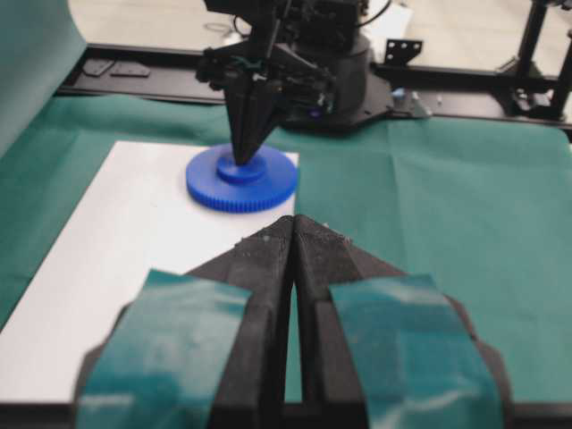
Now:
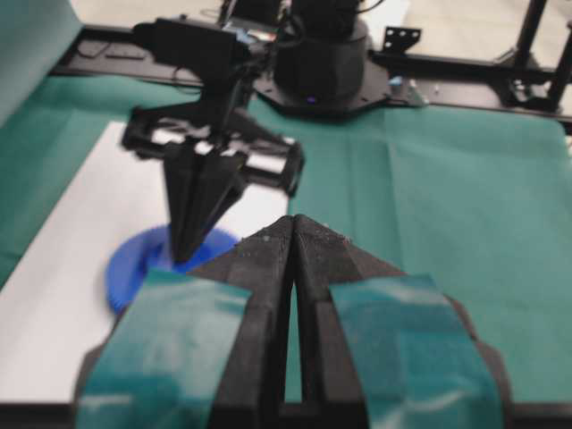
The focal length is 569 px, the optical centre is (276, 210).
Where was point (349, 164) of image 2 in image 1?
[353, 177]
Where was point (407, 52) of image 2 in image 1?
[409, 64]
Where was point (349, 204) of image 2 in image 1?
[354, 217]
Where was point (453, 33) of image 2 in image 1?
[455, 42]
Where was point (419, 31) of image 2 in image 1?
[421, 43]
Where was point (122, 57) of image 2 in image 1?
[127, 75]
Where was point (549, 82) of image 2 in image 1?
[551, 90]
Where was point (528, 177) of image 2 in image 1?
[533, 186]
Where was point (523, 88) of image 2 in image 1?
[526, 96]
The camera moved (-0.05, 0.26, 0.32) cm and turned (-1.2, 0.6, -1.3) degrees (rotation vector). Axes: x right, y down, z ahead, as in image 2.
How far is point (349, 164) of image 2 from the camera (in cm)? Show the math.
Same point in image 1: (353, 177)
Lens distortion: small
Without the rotation = (353, 177) rotated by (1.2, -0.6, 1.3) degrees = (348, 167)
Shift in y = 167 - 164 = 3 px, too small to triangulate
Estimated depth: about 64.2 cm
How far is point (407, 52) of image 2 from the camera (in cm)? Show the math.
Same point in image 1: (409, 64)
Lens distortion: small
Without the rotation = (409, 64) rotated by (1.2, -0.6, 1.3) degrees = (407, 55)
Shift in y = 55 - 52 = 3 px, too small to triangulate
Estimated depth: about 92.9 cm
